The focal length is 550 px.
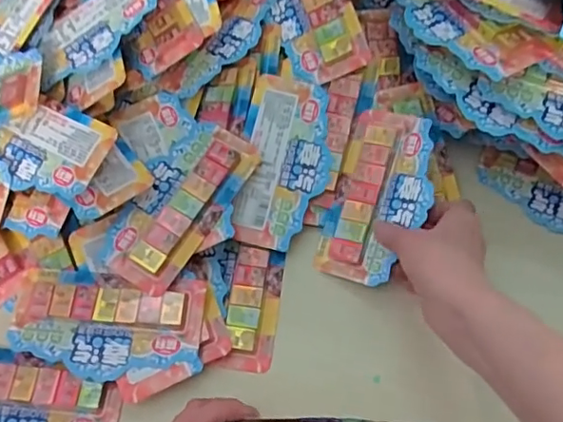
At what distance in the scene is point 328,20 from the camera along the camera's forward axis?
47.4 cm

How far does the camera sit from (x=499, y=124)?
41.8 cm

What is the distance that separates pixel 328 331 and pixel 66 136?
26.1cm

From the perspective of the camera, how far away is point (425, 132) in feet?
1.49

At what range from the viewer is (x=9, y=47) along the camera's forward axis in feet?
1.55

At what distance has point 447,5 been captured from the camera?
0.44m

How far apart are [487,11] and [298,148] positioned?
18.2 cm

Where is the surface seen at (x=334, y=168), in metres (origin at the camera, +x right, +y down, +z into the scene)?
(0.045, -0.036, 0.463)

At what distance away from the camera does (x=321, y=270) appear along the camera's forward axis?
1.483 feet

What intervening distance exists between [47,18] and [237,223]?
0.809ft

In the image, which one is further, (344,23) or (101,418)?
(344,23)

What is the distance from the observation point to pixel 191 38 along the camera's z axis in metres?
0.47

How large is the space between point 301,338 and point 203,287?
0.09m

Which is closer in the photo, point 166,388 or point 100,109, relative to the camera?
point 166,388

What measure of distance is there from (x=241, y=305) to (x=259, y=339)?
0.100 ft

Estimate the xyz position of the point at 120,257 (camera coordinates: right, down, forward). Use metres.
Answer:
(-0.126, 0.036, 0.425)

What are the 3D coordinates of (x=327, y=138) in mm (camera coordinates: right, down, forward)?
(39, -62, 467)

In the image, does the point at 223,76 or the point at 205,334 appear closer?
the point at 205,334

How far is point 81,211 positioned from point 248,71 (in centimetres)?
18.6

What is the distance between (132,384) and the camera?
1.327 ft

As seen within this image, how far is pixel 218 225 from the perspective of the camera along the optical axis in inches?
17.18
